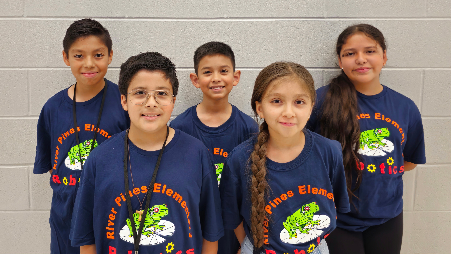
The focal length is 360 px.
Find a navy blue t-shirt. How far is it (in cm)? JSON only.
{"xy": [66, 148], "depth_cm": 116.3}
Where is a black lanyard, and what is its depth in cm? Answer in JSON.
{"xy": [95, 126], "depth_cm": 116.6}
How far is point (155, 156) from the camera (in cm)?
95.1
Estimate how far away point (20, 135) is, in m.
1.384
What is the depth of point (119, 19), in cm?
134.5
